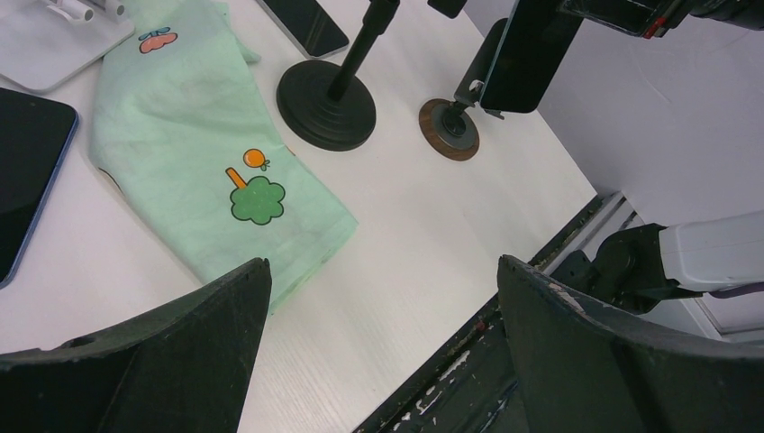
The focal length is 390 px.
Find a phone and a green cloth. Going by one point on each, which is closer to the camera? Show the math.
Phone: pixel (38, 121), depth: about 28.7 cm
Green cloth: pixel (211, 178), depth: about 33.1 cm
Depths: 28.7 < 33.1
Closer to the camera: phone
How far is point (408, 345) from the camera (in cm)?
36.7
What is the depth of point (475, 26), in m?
0.666
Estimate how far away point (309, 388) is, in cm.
31.1
